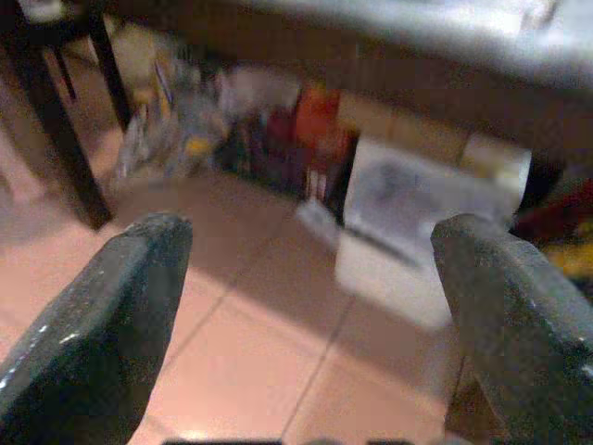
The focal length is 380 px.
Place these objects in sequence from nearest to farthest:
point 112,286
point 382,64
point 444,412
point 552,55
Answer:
1. point 112,286
2. point 552,55
3. point 382,64
4. point 444,412

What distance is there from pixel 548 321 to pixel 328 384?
847 mm

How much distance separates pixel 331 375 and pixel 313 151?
2.005ft

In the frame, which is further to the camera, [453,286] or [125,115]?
[125,115]

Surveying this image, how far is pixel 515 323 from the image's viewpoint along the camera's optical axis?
0.068m

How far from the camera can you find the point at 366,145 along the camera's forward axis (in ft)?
2.901

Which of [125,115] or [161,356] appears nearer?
[161,356]

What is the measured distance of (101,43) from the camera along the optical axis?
1059mm

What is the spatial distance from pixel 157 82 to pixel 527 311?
1.126 metres

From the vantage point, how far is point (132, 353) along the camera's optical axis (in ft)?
0.226

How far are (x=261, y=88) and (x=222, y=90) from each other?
0.117 metres

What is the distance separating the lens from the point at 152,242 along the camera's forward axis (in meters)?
0.075

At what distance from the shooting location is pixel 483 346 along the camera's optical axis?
79 millimetres

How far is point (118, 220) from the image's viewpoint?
1104mm

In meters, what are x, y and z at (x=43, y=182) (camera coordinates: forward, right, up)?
(1.182, -0.809, 0.124)

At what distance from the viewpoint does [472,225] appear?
0.290ft

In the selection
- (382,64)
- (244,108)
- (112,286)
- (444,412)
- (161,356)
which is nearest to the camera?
(112,286)

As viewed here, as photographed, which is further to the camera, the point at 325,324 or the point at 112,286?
the point at 325,324

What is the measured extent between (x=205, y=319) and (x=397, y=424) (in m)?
0.494

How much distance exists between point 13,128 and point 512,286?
1.257 m

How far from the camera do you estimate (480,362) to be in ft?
0.263

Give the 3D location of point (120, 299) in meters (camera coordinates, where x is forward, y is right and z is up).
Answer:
(0.064, -0.030, -0.014)

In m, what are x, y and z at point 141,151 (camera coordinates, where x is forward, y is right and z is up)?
(1.148, -0.479, 0.215)
